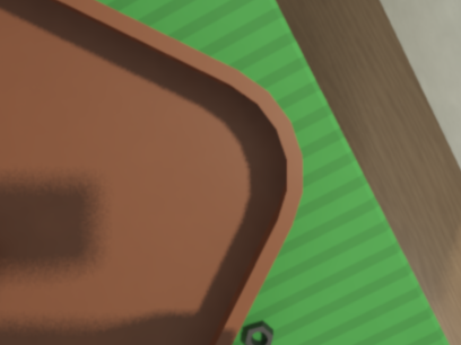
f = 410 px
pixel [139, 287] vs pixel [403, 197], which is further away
pixel [403, 197]
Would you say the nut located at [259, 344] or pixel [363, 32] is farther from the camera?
pixel [363, 32]
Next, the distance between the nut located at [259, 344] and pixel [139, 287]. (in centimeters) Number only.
5.0
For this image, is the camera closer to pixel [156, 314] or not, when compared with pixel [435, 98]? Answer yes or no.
yes
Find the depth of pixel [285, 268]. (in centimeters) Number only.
15.4
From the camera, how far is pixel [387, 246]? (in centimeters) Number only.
14.8
